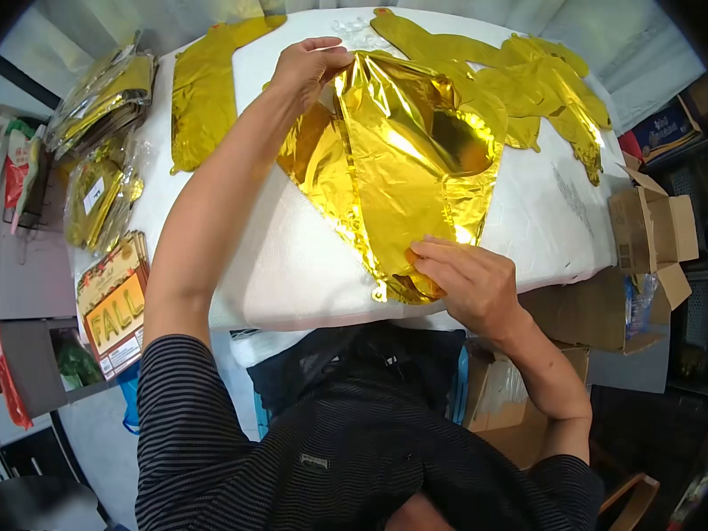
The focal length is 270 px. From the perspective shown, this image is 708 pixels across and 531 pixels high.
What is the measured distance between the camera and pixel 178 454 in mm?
121

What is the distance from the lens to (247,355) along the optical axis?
50.0cm

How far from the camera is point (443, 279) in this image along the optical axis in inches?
9.91

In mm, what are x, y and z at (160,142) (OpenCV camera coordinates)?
(-321, -215, 339)

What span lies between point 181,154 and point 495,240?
48.2 cm

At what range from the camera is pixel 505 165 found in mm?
353

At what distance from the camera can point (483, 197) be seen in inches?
13.64

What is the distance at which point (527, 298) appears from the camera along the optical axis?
765 mm

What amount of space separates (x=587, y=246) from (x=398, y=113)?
0.390 meters

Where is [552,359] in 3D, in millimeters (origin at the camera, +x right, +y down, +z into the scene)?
(257, 115, 266)

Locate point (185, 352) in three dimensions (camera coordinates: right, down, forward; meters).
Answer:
(-0.136, 0.068, 0.181)

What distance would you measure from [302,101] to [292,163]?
0.302 feet

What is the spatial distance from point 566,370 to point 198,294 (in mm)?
450

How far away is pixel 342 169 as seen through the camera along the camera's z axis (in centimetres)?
34.3

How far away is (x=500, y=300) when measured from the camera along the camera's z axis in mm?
235

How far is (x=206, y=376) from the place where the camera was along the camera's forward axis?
18.3 centimetres

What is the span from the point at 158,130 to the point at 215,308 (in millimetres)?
336

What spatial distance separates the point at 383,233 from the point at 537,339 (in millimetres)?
231
